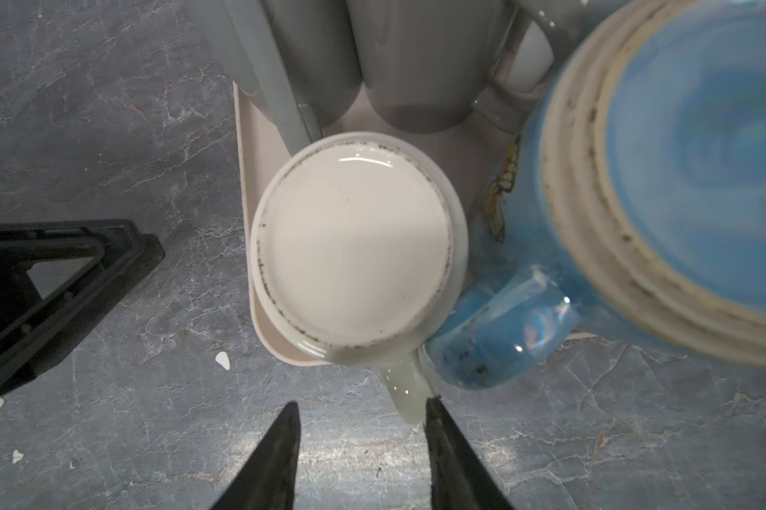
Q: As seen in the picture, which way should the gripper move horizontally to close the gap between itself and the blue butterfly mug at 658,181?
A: right
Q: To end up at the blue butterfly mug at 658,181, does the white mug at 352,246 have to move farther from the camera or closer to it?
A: closer
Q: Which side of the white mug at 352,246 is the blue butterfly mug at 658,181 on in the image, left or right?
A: right
